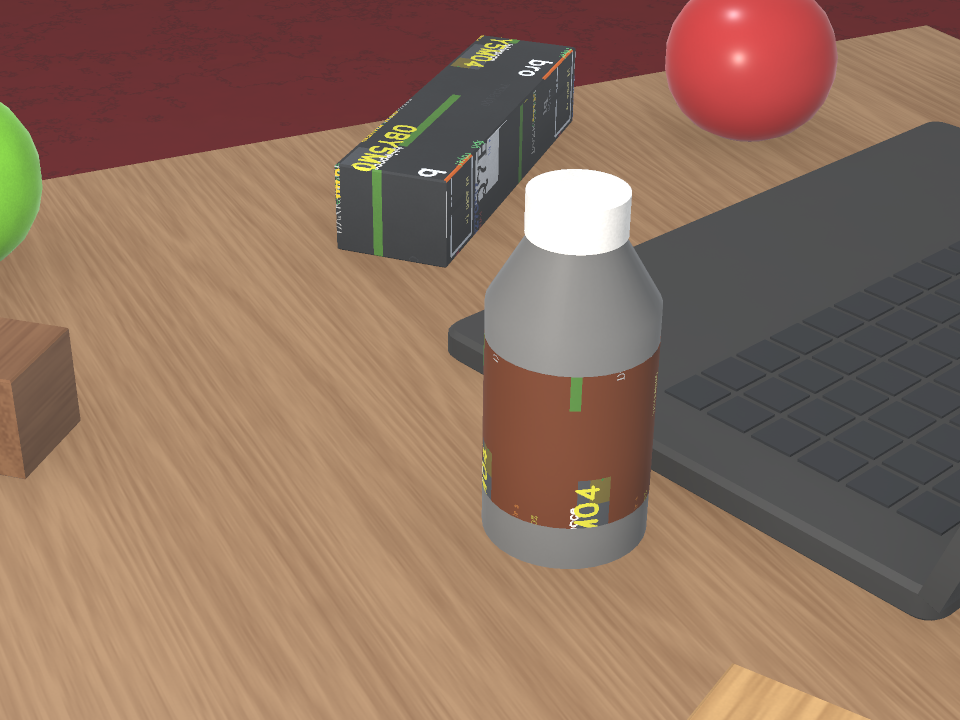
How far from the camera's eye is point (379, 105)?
3136mm

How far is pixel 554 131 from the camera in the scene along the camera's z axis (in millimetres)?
779

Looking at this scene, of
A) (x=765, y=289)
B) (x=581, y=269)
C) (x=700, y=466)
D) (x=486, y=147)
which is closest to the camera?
(x=581, y=269)

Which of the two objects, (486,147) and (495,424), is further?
(486,147)

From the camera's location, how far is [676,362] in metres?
0.577

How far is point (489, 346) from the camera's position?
0.474 metres

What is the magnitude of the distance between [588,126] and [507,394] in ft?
1.170

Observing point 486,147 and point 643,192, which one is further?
point 643,192

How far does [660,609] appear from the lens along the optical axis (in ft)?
1.562

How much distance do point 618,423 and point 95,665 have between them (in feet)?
0.531

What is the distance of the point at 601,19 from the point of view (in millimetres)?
3603

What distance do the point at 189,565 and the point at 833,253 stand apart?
0.300 metres

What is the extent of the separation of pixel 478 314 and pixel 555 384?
150 millimetres

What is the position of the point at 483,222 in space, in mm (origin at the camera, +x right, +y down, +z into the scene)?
(2, -59, 701)

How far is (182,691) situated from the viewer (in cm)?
44.3

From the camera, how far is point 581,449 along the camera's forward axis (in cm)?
47.1

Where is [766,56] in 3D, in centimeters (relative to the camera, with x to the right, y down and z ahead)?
(13.0, -13.7, 73.8)
